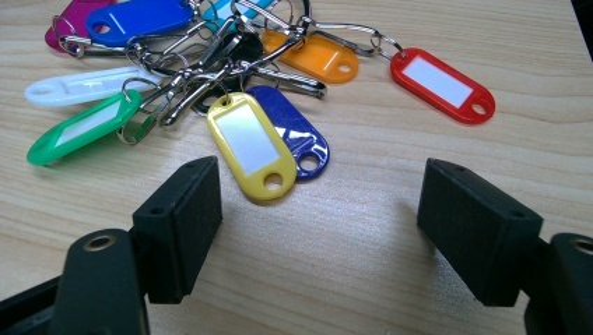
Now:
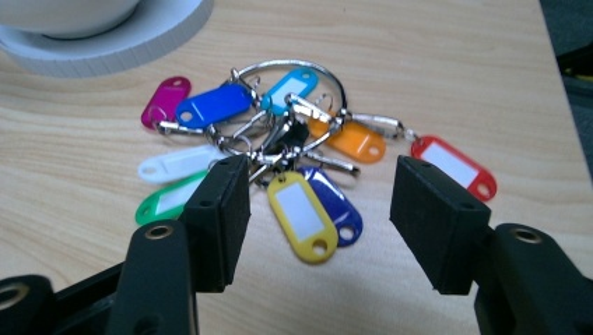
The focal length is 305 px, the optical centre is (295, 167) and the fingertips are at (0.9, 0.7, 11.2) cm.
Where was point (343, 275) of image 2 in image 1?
[304, 216]
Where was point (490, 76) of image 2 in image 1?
out of view
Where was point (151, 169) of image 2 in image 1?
[45, 90]
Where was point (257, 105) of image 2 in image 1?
[195, 15]
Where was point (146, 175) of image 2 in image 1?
[36, 95]
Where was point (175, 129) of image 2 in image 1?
[87, 46]
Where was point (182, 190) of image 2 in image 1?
[91, 119]
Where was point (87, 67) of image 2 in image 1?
out of view
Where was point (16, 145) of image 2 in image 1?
out of view
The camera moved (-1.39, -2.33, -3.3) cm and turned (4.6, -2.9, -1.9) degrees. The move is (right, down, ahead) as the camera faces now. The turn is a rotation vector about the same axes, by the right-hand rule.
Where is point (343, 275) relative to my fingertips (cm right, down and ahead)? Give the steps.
Same point in image 1: (304, 216)
Lens distortion: small
With the camera's turn undone = (304, 216) rotated by (-4.6, 2.9, 1.9) degrees = (318, 242)
Disparity in y = 242 - 275 = -33 px
Pixels from centre = 242 - 167 = 75 px
Depth = (focal length × move down - pixels from centre × move ahead) / disparity = (305 × (-2.33) - 75 × (-3.3)) / (-33) = (-710.65 - (-247.5)) / (-33) = -463.15 / (-33) = 14.0 cm
Right of the camera = (x - centre x) × depth / focal length = (343 - 295) × 14.0 / 305 = 2.2 cm
Down from the camera = (y - centre y) × depth / focal length = (275 - 167) × 14.0 / 305 = 5.0 cm
Offset = (right, down, depth) - fingertips = (2.2, 5.0, 14.0) - (0.9, 0.7, 11.2) = (1.3, 4.3, 2.8) cm
Is that point where the fingertips would close? no
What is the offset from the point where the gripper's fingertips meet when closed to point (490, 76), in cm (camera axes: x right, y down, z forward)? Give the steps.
Same point in image 1: out of view, so can't triangulate
Estimated depth ≈ 20.7 cm
Right of the camera = (x - centre x) × depth / focal length = (490 - 295) × 20.7 / 305 = 13.2 cm
Down from the camera = (y - centre y) × depth / focal length = (76 - 167) × 20.7 / 305 = -6.2 cm
Offset = (right, down, depth) - fingertips = (13.2, -6.2, 20.7) - (0.9, 0.7, 11.2) = (12.3, -6.9, 9.5) cm
Is that point where the fingertips would close? no
